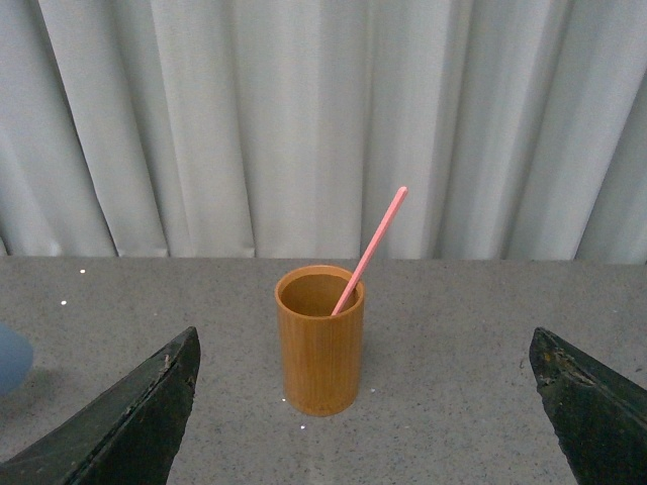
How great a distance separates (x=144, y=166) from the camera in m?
0.59

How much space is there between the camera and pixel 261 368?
0.46 meters

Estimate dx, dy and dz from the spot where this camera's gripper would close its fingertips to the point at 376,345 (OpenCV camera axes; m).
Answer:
(0.056, 0.095, 0.385)

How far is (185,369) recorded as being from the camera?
8.9 cm

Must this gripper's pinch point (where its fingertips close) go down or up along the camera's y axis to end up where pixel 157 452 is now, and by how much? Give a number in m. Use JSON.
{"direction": "down", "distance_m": 0.018}

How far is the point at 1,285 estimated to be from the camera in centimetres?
59.1

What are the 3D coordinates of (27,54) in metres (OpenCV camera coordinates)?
(-0.369, -0.241, 0.497)

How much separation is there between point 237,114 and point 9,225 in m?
0.44

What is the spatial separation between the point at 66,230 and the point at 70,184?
0.09m

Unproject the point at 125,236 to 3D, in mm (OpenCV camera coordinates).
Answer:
(-314, -17, 634)

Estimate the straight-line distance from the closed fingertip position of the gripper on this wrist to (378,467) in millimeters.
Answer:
313

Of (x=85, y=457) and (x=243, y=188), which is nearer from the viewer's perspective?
(x=85, y=457)

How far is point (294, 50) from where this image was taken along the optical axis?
1.646 feet

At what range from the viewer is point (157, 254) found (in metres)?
0.66

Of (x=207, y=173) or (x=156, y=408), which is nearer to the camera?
(x=156, y=408)

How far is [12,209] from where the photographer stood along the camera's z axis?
636 mm

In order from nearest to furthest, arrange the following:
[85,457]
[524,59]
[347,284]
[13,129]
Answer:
[85,457]
[347,284]
[524,59]
[13,129]

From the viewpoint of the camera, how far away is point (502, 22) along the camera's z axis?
512 millimetres

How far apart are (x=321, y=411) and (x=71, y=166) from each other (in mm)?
489

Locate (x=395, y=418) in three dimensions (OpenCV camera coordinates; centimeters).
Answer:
(7.2, 17.1, 39.9)

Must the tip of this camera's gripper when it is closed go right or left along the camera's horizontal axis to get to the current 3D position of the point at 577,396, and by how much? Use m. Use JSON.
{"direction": "right", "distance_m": 0.045}

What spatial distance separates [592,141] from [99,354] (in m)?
0.71

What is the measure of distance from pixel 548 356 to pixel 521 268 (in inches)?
23.44

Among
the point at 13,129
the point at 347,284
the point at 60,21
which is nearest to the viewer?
the point at 347,284

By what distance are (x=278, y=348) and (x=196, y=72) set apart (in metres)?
0.35

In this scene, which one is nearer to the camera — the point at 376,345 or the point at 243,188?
the point at 376,345

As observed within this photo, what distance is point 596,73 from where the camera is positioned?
53.7cm
